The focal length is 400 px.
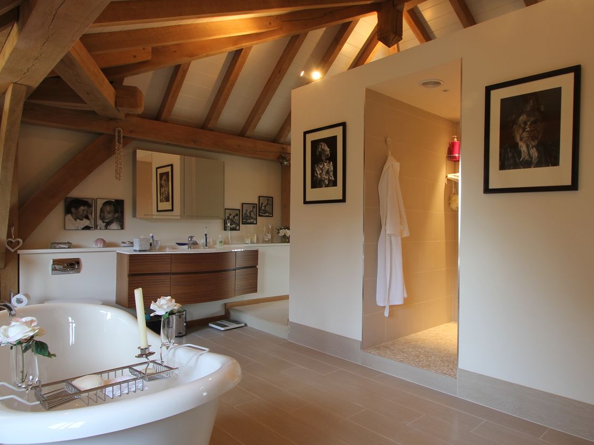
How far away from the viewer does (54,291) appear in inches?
175

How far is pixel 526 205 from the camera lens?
8.12ft

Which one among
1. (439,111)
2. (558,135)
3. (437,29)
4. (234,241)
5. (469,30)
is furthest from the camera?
(234,241)

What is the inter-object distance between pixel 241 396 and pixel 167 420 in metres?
1.62

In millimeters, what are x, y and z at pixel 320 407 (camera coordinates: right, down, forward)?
(166, 1257, 2701)

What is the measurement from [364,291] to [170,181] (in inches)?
123

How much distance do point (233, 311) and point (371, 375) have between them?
2620mm

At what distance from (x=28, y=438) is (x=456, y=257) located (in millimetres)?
4227

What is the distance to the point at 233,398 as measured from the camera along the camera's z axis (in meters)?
2.88

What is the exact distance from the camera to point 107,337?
9.22 feet

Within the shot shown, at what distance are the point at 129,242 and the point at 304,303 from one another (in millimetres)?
2423

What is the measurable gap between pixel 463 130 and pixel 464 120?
0.06 meters

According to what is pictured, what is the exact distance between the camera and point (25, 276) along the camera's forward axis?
14.1 feet

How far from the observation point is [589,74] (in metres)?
2.23

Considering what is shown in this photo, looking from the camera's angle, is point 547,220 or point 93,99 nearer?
point 547,220

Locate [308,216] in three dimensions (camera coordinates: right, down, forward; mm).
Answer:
(124, -59, 4035)

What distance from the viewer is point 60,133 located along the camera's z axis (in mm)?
4733

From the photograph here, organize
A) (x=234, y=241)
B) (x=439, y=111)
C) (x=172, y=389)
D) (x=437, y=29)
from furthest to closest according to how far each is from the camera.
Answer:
(x=234, y=241), (x=437, y=29), (x=439, y=111), (x=172, y=389)

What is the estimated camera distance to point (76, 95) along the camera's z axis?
159 inches

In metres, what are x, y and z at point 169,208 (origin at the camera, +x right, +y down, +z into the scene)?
(-1.61, -0.18, 5.34)

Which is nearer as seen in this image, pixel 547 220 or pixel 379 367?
pixel 547 220

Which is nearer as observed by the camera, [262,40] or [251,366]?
[251,366]

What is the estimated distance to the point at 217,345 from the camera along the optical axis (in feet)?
13.9
